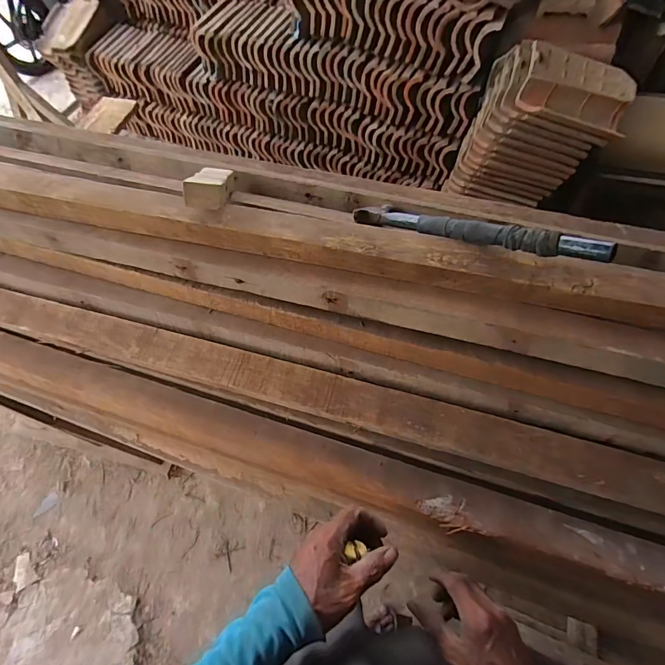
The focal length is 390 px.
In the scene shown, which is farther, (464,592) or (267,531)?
(267,531)

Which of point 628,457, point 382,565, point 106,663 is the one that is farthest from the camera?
point 106,663

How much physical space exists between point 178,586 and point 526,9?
2084 millimetres

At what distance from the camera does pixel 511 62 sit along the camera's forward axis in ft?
3.94

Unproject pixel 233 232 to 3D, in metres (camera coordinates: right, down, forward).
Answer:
(-0.133, -0.135, 0.533)

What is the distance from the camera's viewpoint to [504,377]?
0.49 metres

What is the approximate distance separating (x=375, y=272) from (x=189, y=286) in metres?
0.27

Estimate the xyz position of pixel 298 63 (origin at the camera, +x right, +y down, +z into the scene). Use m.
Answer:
(-0.135, -1.080, 1.591)

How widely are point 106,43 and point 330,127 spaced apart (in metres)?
1.32

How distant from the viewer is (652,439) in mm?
483

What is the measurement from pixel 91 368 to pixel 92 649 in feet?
3.48

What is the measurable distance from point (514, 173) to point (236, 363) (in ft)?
4.24

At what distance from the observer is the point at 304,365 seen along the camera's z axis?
0.57m

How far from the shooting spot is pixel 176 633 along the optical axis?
1.17 metres

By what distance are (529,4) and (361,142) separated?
0.74 m

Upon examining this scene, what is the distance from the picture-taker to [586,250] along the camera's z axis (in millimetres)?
409

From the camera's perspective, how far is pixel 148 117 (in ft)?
7.19

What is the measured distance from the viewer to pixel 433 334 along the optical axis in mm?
499

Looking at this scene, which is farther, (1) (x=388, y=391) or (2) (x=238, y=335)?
(2) (x=238, y=335)

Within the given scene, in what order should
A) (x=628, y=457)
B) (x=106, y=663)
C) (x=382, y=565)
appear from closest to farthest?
(x=382, y=565), (x=628, y=457), (x=106, y=663)

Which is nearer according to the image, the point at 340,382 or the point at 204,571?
the point at 340,382

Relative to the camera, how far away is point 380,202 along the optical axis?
2.126 ft

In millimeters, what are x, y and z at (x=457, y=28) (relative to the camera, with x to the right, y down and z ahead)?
(399, -965, 1258)
